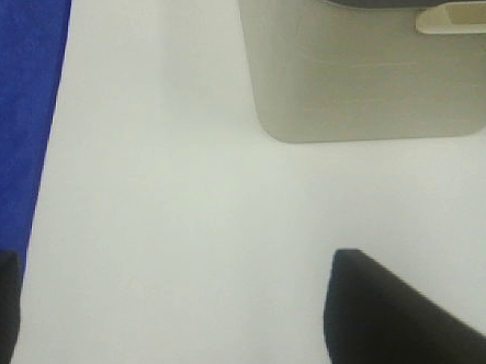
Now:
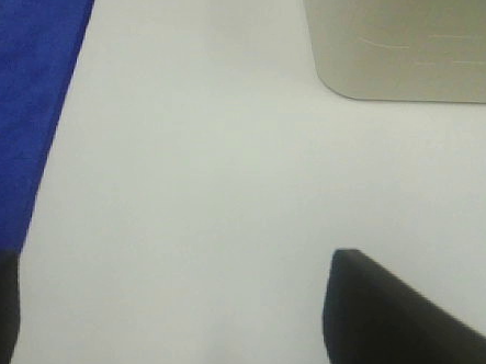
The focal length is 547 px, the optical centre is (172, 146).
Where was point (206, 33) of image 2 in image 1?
[162, 88]
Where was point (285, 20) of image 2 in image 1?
[230, 70]
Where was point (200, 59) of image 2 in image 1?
[157, 114]
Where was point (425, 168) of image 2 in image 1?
[346, 201]
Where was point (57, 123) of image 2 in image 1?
[39, 184]
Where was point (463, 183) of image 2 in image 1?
[377, 213]
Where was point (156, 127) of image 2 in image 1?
[123, 182]
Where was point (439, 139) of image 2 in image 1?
[359, 174]
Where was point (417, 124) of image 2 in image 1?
[341, 162]
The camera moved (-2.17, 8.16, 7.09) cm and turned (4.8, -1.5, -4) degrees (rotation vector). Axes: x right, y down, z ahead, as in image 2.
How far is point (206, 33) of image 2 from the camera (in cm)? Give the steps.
In image 1: (162, 88)
Lens distortion: small
Corrected for the turn = (162, 88) rotated by (-4.8, 1.5, 4) degrees = (179, 134)
Shift in y = 134 - 33 = 101 px
Pixels from centre = 134 - 146 = -12 px
Depth = (focal length * move down - pixels from centre * move ahead) / shift = (547 * 8.16 - (-12) * 7.09) / 101 = (4463.52 - (-85.08)) / 101 = 4548.6 / 101 = 45.0 cm
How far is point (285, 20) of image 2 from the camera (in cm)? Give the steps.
In image 1: (230, 70)
Lens distortion: small
Corrected for the turn = (230, 70) rotated by (-4.8, 1.5, 4) degrees = (248, 121)
Shift in y = 121 - 20 = 101 px
Pixels from centre = 121 - 146 = -25 px
Depth = (focal length * move down - pixels from centre * move ahead) / shift = (547 * 8.16 - (-25) * 7.09) / 101 = (4463.52 - (-177.25)) / 101 = 4640.77 / 101 = 45.9 cm
